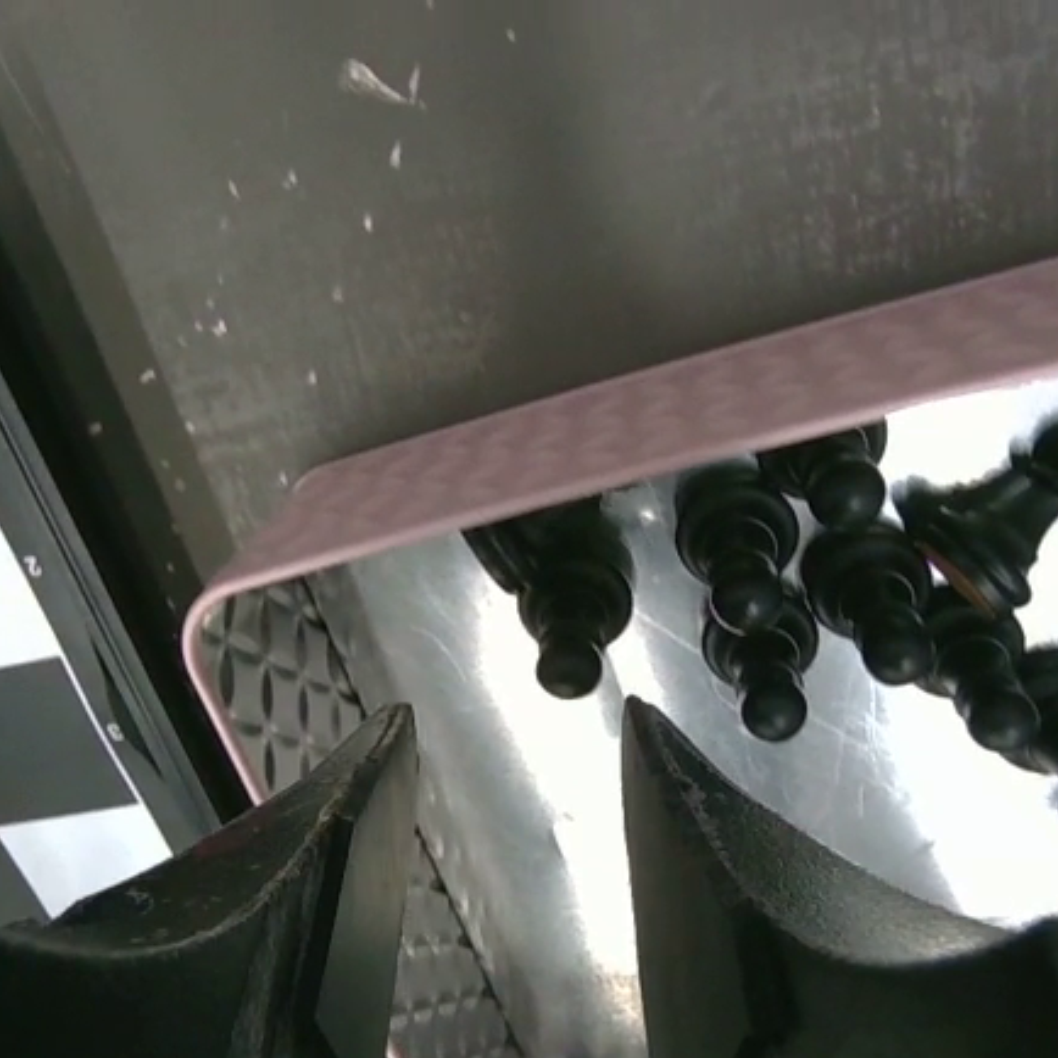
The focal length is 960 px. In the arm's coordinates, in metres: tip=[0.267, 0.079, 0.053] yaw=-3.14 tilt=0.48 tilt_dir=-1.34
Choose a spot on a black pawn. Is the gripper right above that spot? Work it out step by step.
Black pawn: pixel (866, 578)
Where the gripper would land: (525, 700)
Error right in the image ≈ 0.056 m
Error up in the image ≈ 0.017 m
Image right, in the arm's axes = (cos(yaw), sin(yaw)) = (cos(-3.14), sin(-3.14)) = (-1.000, -0.002)
Image up, in the arm's axes = (-sin(yaw), cos(yaw)) = (0.002, -1.000)
Move = error right × image right + error up × image up = 0.056 × (-1.000, -0.002) + 0.017 × (0.002, -1.000) = (-0.056, -0.017) m
Target = tip + move = (0.267, 0.079) + (-0.056, -0.017) = (0.211, 0.062) m
Length of the move = √((-0.056)² + (-0.017)²) = 0.059 m
Lined up (within 0.02 m)? 0.059 ≥ 0.02, so no
